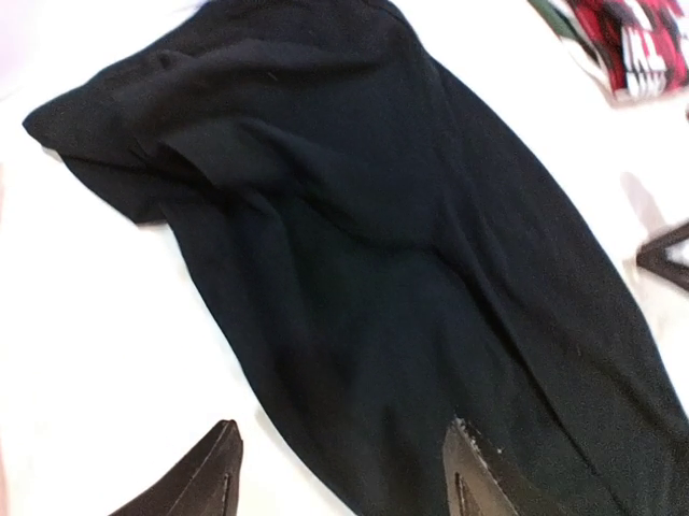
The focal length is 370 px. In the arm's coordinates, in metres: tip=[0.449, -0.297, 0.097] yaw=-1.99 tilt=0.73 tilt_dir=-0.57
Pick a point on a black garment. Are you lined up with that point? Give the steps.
Black garment: at (401, 278)
Where the gripper would land if lowered straight down: (322, 406)
Gap right in the image ≈ 0.039 m
Gap up in the image ≈ 0.063 m
Image right, in the arm's axes = (cos(yaw), sin(yaw)) = (cos(-1.99), sin(-1.99)) = (-0.407, -0.913)
Image up, in the arm's axes = (-sin(yaw), cos(yaw)) = (0.913, -0.407)
Move = gap right × image right + gap up × image up = 0.039 × (-0.407, -0.913) + 0.063 × (0.913, -0.407) = (0.042, -0.061) m
Goal = tip + move = (0.449, -0.297) + (0.042, -0.061) = (0.491, -0.358) m
Distance to move = √(0.042² + (-0.061)²) = 0.074 m
Lined up (within 0.02 m)? 0.074 ≥ 0.02, so no
